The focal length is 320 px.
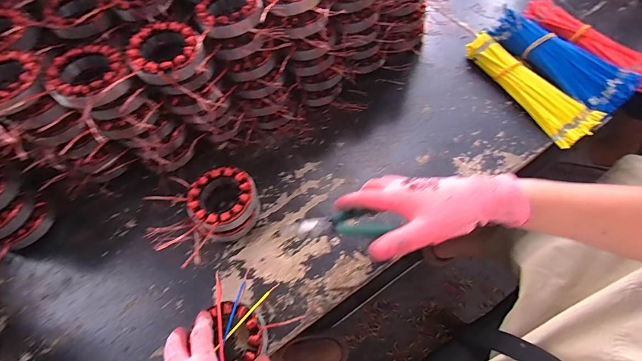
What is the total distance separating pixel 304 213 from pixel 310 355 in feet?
1.220

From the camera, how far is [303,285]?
403 mm

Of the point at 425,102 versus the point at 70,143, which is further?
the point at 425,102

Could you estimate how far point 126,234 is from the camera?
0.457 meters

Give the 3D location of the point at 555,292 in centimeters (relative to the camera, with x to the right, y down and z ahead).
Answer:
(33.8, 16.1, 45.5)

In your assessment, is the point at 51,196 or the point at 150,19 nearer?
the point at 150,19

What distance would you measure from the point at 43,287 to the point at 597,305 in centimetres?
73.7

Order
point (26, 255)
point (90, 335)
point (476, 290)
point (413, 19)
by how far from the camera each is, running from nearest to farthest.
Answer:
point (90, 335)
point (26, 255)
point (413, 19)
point (476, 290)

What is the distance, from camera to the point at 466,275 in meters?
0.919

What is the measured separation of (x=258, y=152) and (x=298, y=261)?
0.196 m

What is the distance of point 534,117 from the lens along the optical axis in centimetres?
49.2

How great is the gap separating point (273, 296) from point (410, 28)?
494 millimetres

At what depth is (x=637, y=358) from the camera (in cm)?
38.6

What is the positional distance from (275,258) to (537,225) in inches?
11.86

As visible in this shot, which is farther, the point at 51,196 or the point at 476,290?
the point at 476,290

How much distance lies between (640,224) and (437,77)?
1.211 ft

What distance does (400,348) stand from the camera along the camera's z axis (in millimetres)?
842

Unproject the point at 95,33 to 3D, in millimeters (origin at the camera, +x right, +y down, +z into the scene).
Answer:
(-325, -212, 455)

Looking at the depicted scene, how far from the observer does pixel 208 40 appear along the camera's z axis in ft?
1.361

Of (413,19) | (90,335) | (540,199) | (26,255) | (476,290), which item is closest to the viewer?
(540,199)

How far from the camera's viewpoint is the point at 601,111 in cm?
47.1

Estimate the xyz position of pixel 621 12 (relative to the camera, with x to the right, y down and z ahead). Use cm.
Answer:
(56.2, -31.5, 59.1)

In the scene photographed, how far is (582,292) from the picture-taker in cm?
44.4
